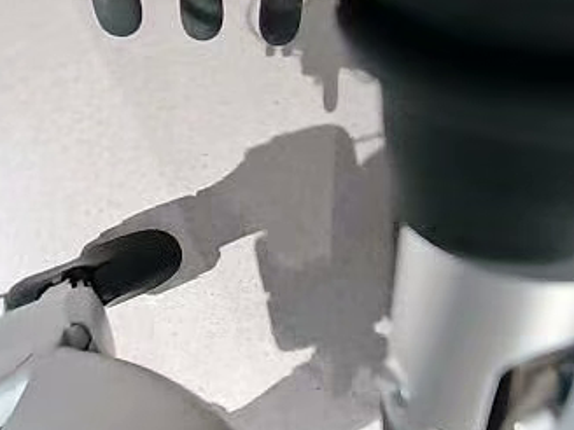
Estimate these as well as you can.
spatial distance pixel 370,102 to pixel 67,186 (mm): 401
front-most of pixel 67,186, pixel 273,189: pixel 67,186
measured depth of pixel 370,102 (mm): 722
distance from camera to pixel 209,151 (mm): 623
